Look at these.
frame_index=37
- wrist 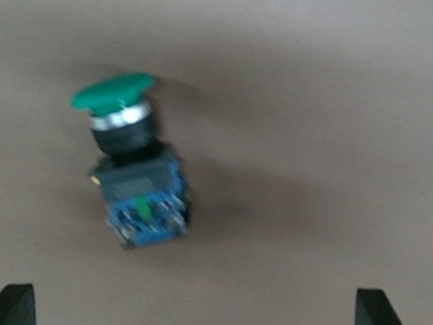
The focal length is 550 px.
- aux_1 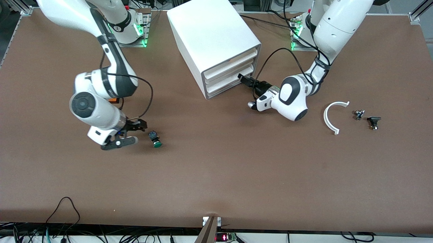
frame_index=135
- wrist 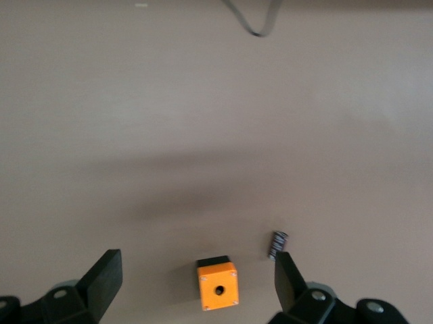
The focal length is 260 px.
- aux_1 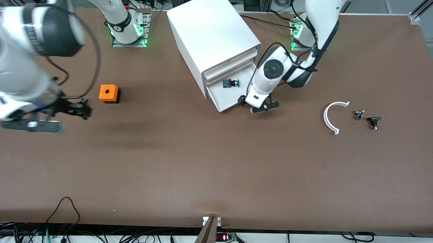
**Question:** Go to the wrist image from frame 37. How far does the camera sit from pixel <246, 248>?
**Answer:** About 29.7 centimetres.

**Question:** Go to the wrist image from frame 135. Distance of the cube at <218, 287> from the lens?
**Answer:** About 53.2 centimetres.

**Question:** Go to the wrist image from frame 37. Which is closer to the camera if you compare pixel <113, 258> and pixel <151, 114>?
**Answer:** Pixel <151, 114>.

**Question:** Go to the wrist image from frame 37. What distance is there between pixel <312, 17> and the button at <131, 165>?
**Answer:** About 11.1 centimetres.

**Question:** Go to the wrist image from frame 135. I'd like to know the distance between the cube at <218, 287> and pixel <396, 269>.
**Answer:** About 49.7 centimetres.

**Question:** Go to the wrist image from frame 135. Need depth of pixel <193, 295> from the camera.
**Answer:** About 58.1 centimetres.

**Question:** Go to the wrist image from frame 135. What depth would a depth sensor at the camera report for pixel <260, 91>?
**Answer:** About 54.5 centimetres.

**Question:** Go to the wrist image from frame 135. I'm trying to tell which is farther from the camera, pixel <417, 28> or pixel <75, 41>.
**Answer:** Pixel <417, 28>.

